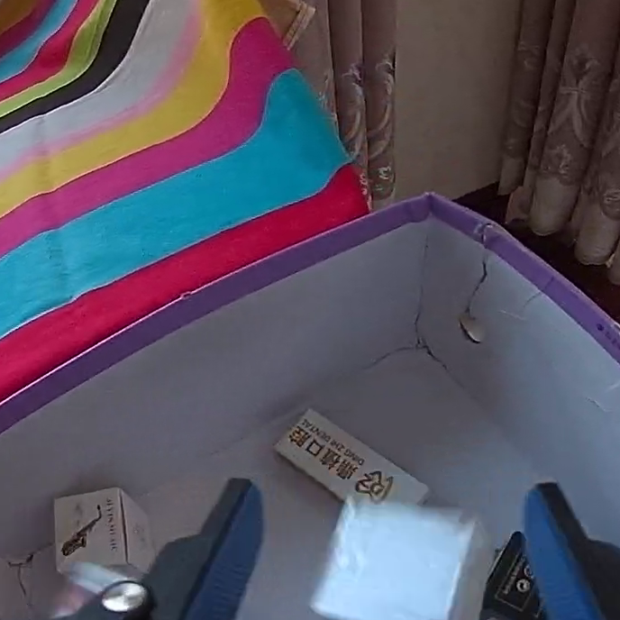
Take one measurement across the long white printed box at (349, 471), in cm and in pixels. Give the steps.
Physical size ≈ 2.8 cm
Edge pixels: (335, 494), (366, 446)
Size in pixels = √((366 − 335)² + (494 − 446)²) = 57 px
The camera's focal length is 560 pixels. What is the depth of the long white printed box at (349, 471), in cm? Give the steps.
Depth = focal length × physical size ÷ size in pixels = 560 × 2.8 ÷ 57 = 27.5 cm
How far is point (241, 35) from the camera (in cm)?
26.1
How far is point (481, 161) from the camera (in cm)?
98.9
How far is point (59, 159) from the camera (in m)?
0.290
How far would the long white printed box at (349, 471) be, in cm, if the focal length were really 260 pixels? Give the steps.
Depth = focal length × physical size ÷ size in pixels = 260 × 2.8 ÷ 57 = 12.8 cm
